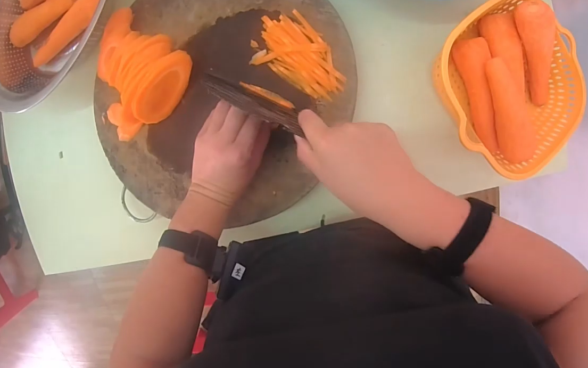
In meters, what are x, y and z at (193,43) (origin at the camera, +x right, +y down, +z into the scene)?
(-0.128, -0.168, 0.361)

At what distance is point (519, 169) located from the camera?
365 millimetres

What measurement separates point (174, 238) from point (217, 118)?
134mm

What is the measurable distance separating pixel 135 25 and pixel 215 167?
0.223 m

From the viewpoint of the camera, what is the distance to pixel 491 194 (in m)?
1.206

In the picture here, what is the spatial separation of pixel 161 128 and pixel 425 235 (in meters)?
0.327

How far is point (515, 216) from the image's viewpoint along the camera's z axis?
1043 mm

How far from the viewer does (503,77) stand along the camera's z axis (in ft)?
1.103

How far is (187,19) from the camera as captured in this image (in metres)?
0.353

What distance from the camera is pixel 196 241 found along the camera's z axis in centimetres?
32.4

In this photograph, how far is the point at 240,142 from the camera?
329mm

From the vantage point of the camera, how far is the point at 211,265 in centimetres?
34.0

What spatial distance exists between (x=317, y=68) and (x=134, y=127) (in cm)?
23.4

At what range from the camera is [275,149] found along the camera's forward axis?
0.392 meters

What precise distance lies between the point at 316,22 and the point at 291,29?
1.29 inches

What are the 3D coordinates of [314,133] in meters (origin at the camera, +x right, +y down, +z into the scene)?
(0.017, -0.044, 0.286)

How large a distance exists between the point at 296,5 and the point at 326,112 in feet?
0.451

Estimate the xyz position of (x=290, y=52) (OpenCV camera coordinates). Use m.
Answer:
(-0.009, -0.149, 0.352)
